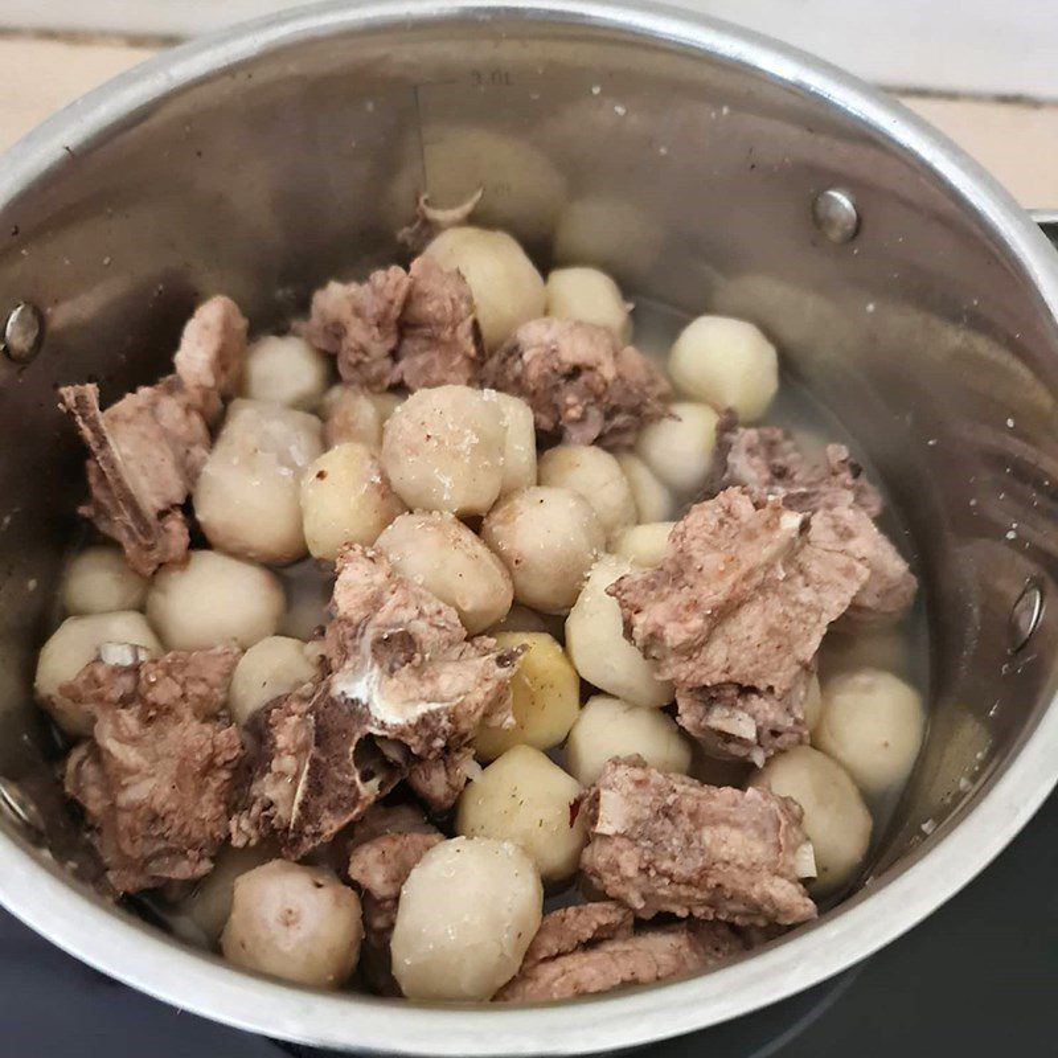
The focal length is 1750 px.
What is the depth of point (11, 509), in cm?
34.9
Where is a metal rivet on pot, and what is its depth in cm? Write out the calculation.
Location: (1025, 616)
Edges: (1012, 652), (1037, 583)
Apparent size = √((1037 - 1012)² + (652 - 583)²) = 73 px
True size ≈ 1.4 cm
Depth = focal length × true size / apparent size = 1750 × 1.4 / 73 = 33.6 cm
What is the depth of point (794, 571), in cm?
33.4
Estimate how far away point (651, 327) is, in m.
0.418
